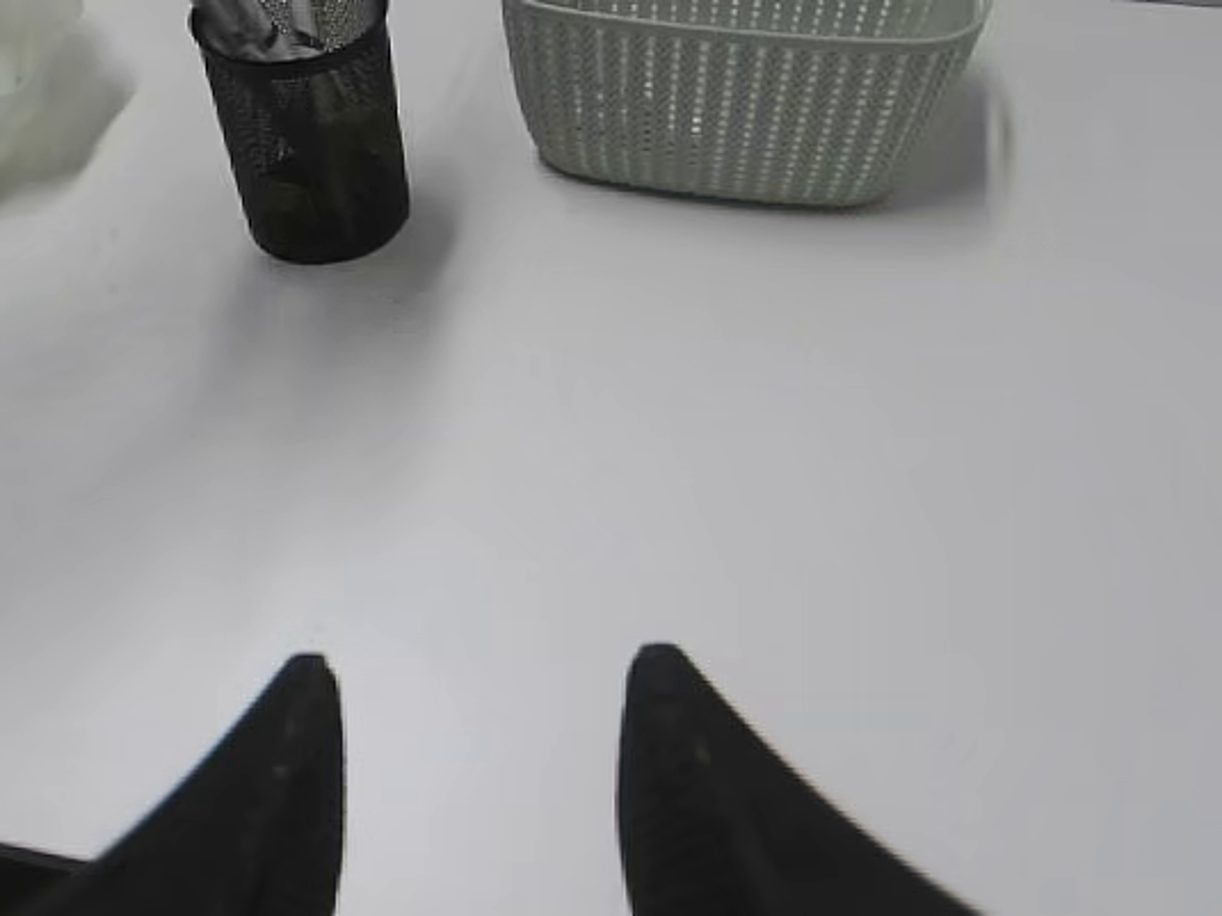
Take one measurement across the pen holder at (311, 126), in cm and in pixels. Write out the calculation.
Real size ~ 7.2 cm
Edges: (226, 141), (398, 122)
Size in the image = sqrt((398 - 226)**2 + (141 - 122)**2) = 173 px
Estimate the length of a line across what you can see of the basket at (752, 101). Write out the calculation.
Real size ~ 17.4 cm
Edges: (521, 102), (939, 102)
Size in the image = 939 - 521 = 418 px
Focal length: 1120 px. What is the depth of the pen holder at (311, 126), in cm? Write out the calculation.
Distance from the camera = focal length * real size / size in the image = 1120 * 7.2 / 173 = 46.6 cm
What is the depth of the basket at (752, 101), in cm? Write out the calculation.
Distance from the camera = focal length * real size / size in the image = 1120 * 17.4 / 418 = 46.6 cm
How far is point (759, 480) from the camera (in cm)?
40.9
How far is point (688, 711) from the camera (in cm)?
10.2
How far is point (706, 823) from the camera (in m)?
0.088
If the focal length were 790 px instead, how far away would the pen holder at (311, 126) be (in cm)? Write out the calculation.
Distance from the camera = focal length * real size / size in the image = 790 * 7.2 / 173 = 32.9 cm
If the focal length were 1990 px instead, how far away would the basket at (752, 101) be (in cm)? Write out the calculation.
Distance from the camera = focal length * real size / size in the image = 1990 * 17.4 / 418 = 82.8 cm
